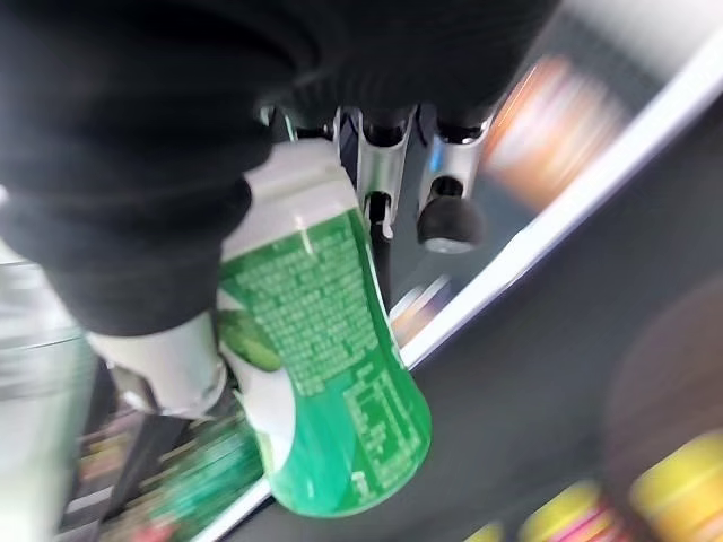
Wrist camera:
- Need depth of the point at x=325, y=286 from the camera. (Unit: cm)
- 8.9 centimeters
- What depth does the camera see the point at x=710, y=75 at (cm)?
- 26.6 centimeters
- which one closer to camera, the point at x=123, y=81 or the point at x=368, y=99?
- The point at x=123, y=81
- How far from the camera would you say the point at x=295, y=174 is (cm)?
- 8.2 centimeters
